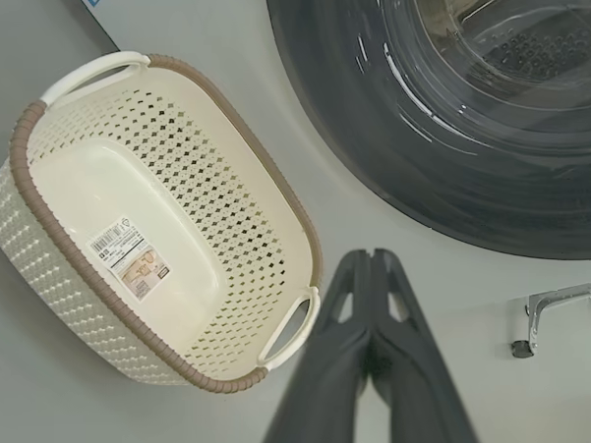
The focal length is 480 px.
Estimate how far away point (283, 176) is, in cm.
53.4
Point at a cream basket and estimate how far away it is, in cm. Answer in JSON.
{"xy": [65, 284], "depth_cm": 35.7}
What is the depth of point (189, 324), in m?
0.525
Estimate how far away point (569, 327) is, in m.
1.882
